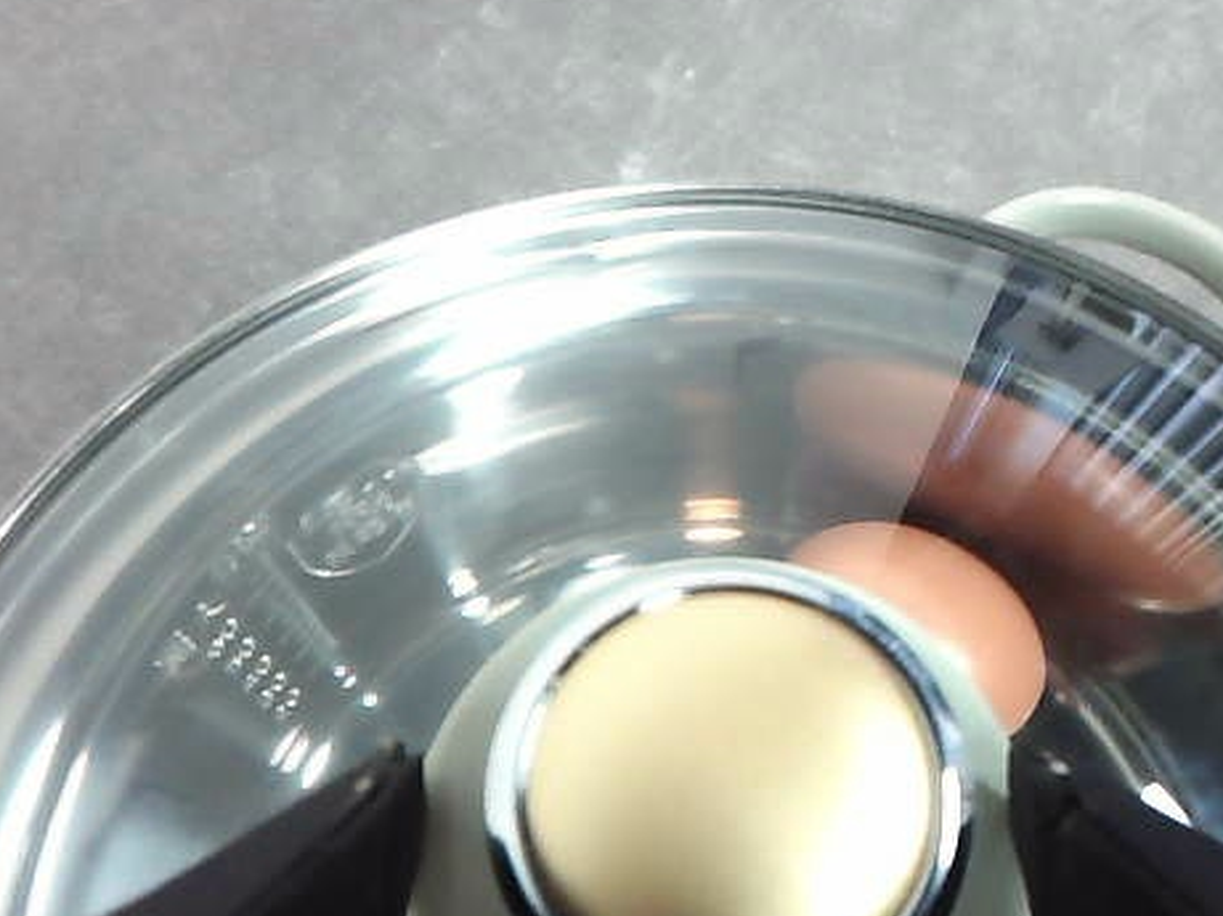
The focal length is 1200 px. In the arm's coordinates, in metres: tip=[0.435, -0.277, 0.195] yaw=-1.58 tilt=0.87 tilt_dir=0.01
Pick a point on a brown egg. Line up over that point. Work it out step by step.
Brown egg: at (916, 572)
Going straight down, the gripper lands at: (713, 779)
Offset right in the image ≈ 0.037 m
Offset up in the image ≈ 0.069 m
Image right, in the arm's axes = (cos(yaw), sin(yaw)) = (cos(-1.58), sin(-1.58)) = (-0.009, -1.000)
Image up, in the arm's axes = (-sin(yaw), cos(yaw)) = (1.000, -0.009)
Move = offset right × image right + offset up × image up = 0.037 × (-0.009, -1.000) + 0.069 × (1.000, -0.009) = (0.069, -0.038) m
Target = tip + move = (0.435, -0.277) + (0.069, -0.038) = (0.504, -0.315) m
Distance to move = √(0.069² + (-0.038)²) = 0.079 m
Already lined up (within 0.02 m)? 0.079 ≥ 0.02, so no
